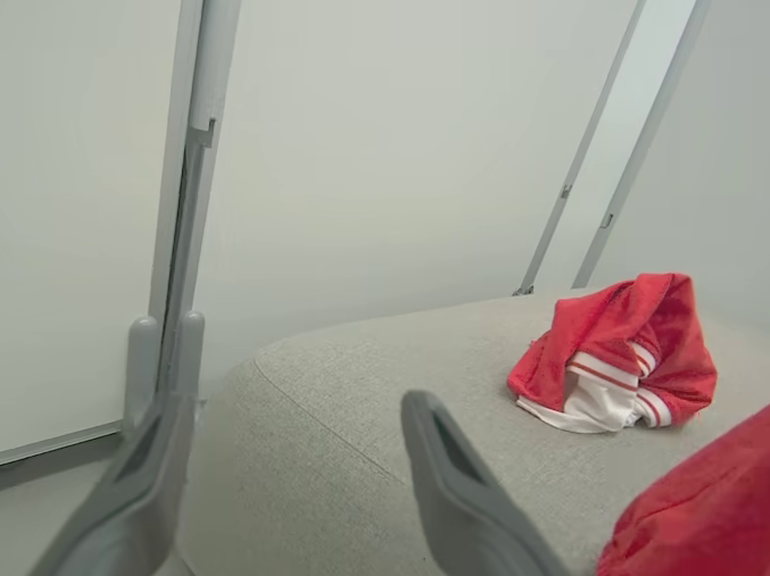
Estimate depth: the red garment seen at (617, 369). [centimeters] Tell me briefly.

The red garment seen at (617, 369) lies at roughly 41.4cm from the camera.

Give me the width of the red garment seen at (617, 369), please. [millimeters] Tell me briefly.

A grasp on the red garment seen at (617, 369) requires a jaw opening of about 107mm.

